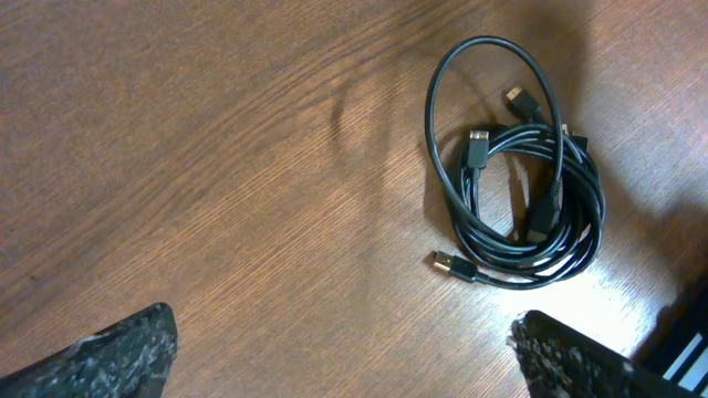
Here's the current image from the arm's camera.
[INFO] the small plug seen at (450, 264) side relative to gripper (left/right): right
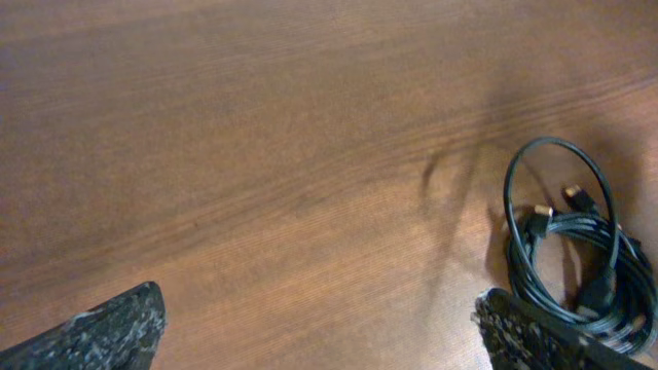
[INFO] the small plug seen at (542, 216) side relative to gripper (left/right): right
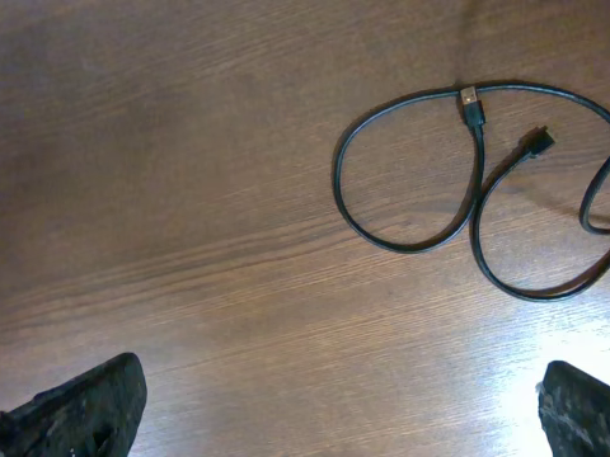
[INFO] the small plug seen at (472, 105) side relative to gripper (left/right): right
